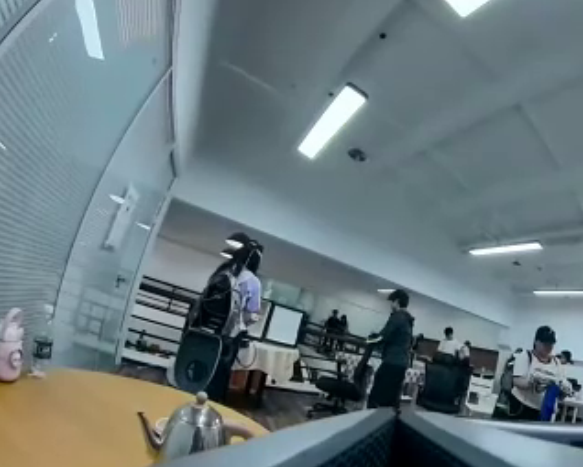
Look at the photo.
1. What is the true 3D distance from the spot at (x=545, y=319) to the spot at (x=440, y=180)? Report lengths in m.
~4.09 m
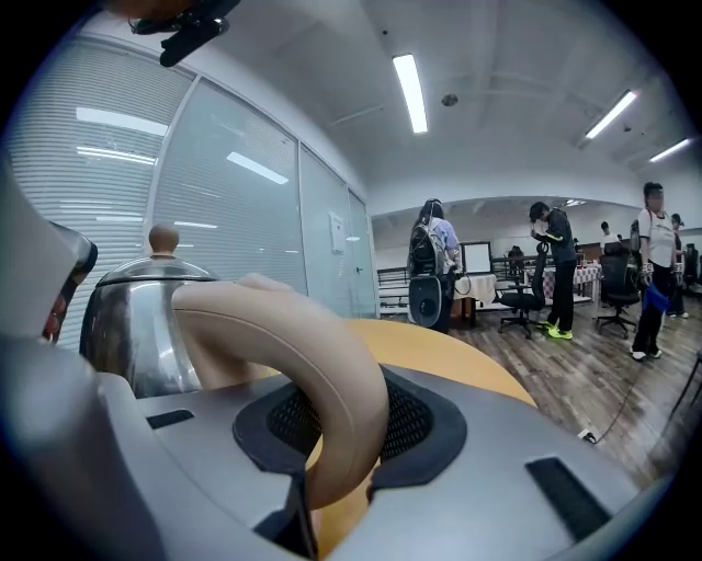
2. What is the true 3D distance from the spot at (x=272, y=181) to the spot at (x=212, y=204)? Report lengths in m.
~0.55 m
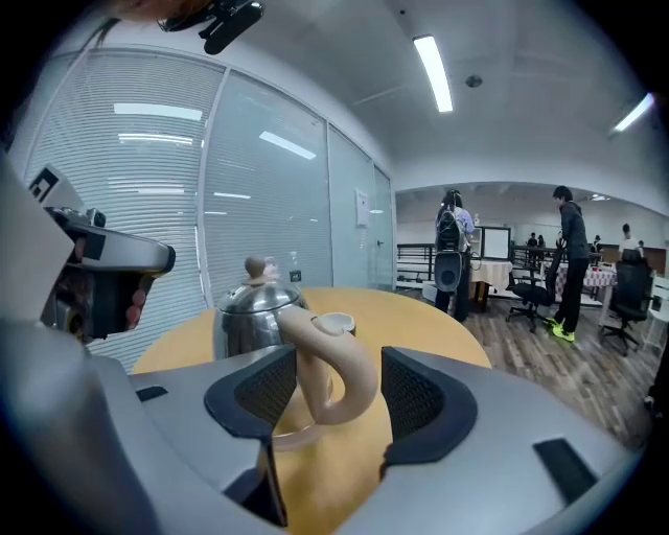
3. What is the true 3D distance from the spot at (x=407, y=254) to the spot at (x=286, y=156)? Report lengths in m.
~3.53 m
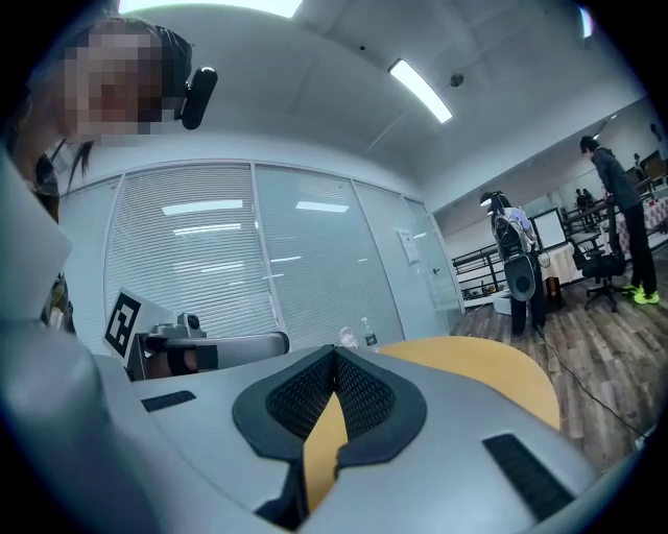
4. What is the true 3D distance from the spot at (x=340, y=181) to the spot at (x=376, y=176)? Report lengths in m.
~0.79 m
